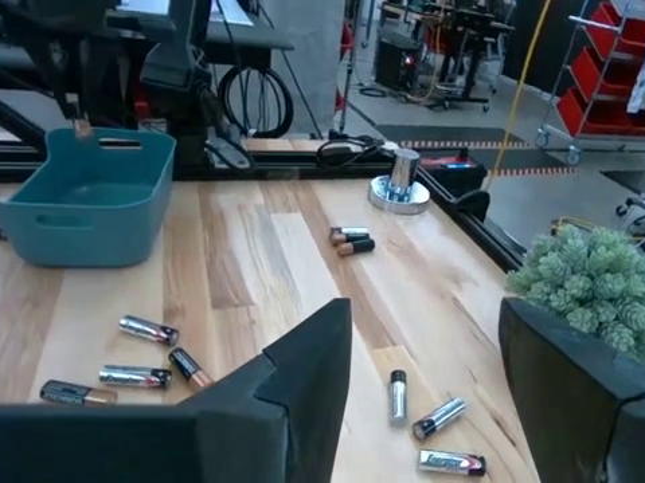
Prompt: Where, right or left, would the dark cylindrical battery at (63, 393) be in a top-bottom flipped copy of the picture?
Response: left

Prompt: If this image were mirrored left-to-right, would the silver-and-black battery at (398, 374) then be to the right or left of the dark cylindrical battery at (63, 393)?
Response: left

